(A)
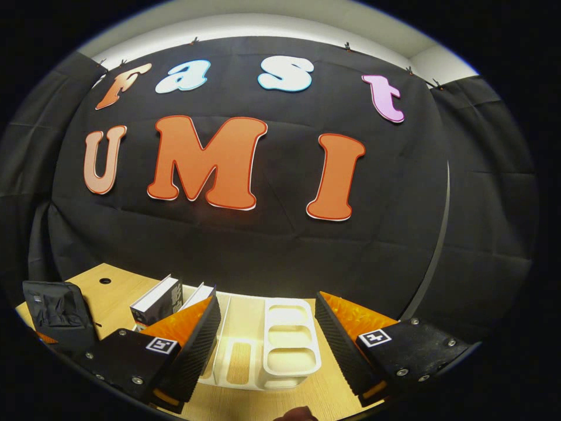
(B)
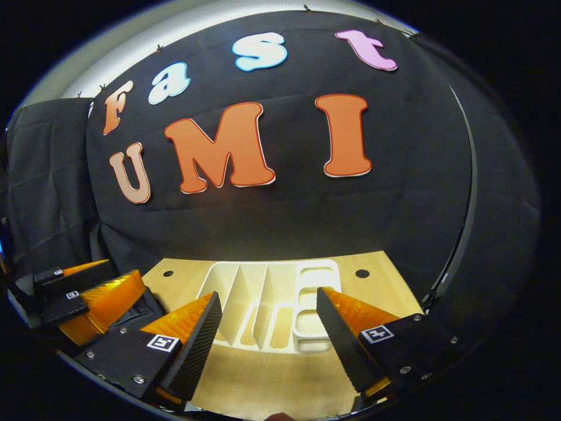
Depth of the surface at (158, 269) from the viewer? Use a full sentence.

Seen from the camera, the surface at (158, 269) lies at a depth of 74 cm.

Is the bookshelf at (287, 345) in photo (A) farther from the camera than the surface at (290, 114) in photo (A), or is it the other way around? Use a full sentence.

Looking at the bookshelf at (287, 345) in photo (A) and the surface at (290, 114) in photo (A), the one further back is the surface at (290, 114) in photo (A).

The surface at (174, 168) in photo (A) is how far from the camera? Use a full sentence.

The surface at (174, 168) in photo (A) sits 49 cm from the camera.

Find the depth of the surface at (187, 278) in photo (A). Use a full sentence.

The z-distance from the camera to the surface at (187, 278) in photo (A) is 60 cm.

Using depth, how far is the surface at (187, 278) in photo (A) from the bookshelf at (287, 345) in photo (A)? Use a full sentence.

Going straight from the surface at (187, 278) in photo (A) to the bookshelf at (287, 345) in photo (A) covers 50 cm.

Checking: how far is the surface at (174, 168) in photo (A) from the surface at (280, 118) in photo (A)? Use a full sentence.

The estimated distance from the surface at (280, 118) in photo (A) to the surface at (174, 168) in photo (A) is 36 cm.

